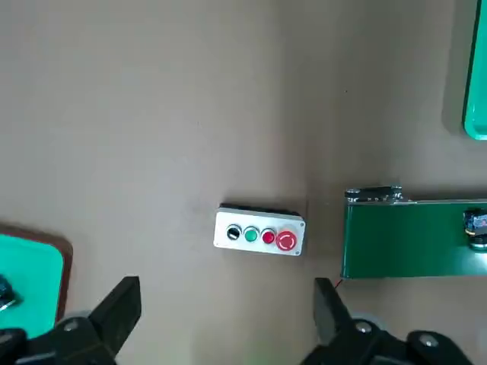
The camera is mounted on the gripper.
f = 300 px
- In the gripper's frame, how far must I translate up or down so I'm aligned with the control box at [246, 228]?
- down by 8 centimeters
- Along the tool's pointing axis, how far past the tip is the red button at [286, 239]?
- around 38 centimeters
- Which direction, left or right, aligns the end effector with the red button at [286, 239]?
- right
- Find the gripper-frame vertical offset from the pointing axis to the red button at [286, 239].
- down by 10 centimeters
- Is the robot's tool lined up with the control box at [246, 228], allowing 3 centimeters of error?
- no
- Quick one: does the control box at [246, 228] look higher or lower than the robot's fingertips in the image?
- higher
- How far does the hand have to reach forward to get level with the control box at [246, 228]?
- around 40 centimeters
